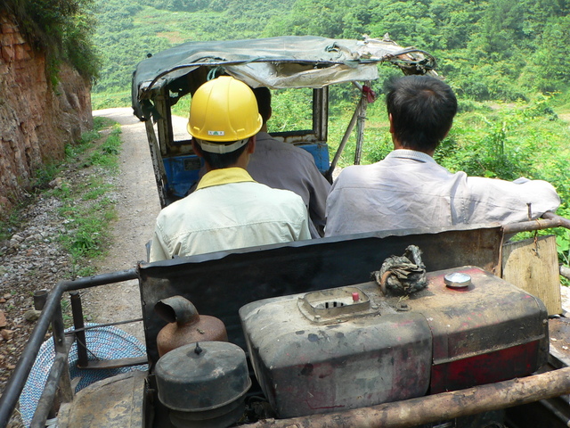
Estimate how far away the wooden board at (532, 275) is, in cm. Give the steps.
Opposite edges: (549, 235), (549, 315)
Physical span: about 34.7 cm
Span in pixels = 315 - 235 = 80 px
Focal length: about 530 px
Depth = focal length * physical span / span in pixels = 530 * 34.7 / 80 = 229.9 cm
